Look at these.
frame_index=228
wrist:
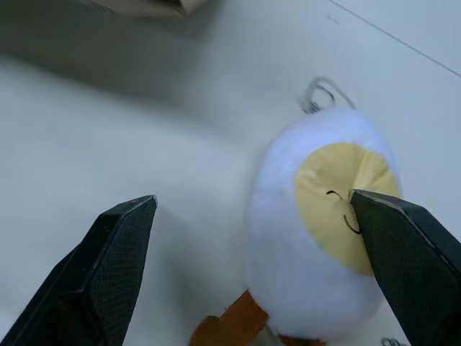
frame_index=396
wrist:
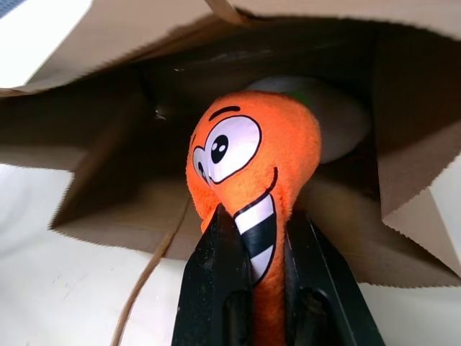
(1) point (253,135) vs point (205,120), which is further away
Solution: Looking at point (253,135) and point (205,120), the one further back is point (205,120).
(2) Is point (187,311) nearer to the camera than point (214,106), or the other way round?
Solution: Of point (214,106) and point (187,311), the lower depth value goes to point (187,311).
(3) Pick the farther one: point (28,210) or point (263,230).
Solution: Ranking point (28,210) and point (263,230) by depth, the farther comes out as point (28,210).
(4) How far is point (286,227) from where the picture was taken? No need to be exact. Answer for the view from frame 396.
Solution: Point (286,227) lies at roughly 73 mm from the camera.
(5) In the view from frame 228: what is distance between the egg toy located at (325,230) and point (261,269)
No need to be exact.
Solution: The actual distance between the egg toy located at (325,230) and point (261,269) is close to 24 mm.
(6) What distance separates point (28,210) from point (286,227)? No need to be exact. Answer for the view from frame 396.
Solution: Point (286,227) lies at a distance from point (28,210) of about 259 mm.
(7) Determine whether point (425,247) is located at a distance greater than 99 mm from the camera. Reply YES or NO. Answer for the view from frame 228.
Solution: NO
